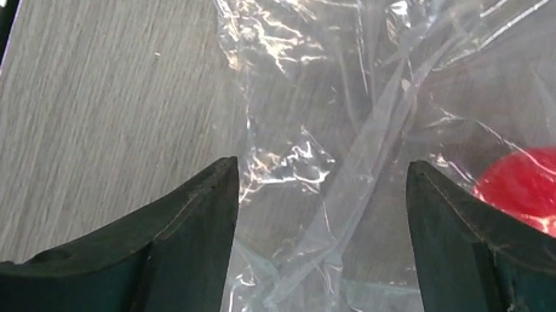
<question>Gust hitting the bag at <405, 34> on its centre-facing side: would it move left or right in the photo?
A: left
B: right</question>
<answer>B</answer>
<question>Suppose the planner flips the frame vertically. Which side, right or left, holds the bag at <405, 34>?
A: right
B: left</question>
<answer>A</answer>
